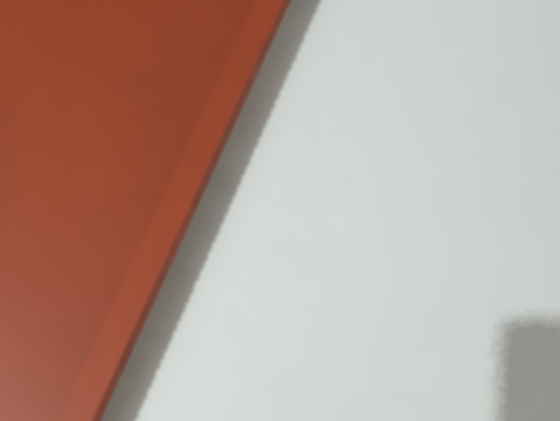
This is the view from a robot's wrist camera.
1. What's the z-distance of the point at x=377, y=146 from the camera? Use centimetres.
23.8
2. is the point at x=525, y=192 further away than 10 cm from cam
Yes
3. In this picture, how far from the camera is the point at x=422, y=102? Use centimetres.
24.4
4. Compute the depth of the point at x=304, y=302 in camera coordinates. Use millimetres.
220
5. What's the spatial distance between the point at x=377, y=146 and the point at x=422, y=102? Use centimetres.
2.0
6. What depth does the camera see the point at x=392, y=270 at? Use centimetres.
22.7
